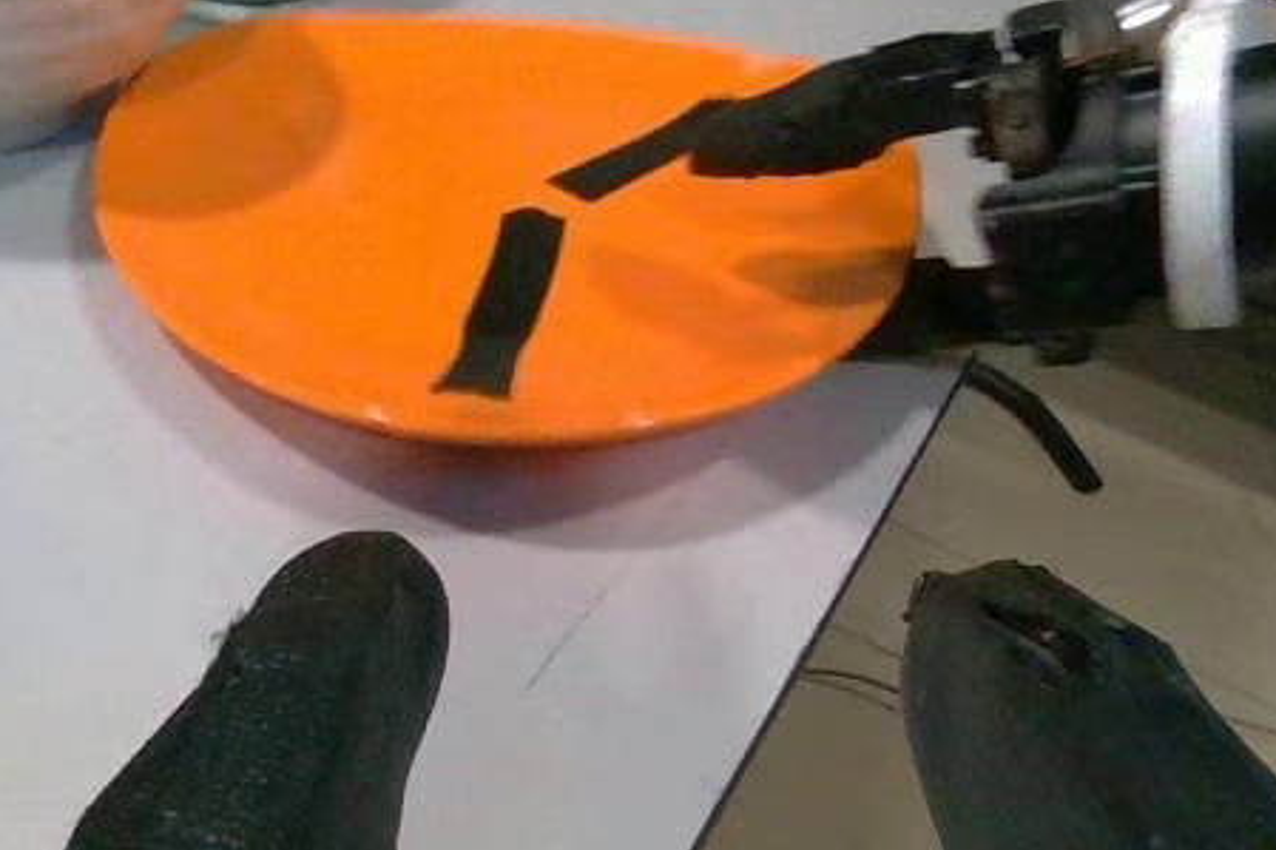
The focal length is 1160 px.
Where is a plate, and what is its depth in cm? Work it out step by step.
Position in the image: (331, 208)
Opposite edges: (99, 204), (904, 262)
Apparent size = √((904 − 99)² + (262 − 204)²) = 807 px
Real size ≈ 19.6 cm
Depth = focal length × real size ÷ apparent size = 1160 × 19.6 ÷ 807 = 28.2 cm
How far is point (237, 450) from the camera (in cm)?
24.0
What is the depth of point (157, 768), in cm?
6.6
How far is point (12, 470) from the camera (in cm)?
23.0
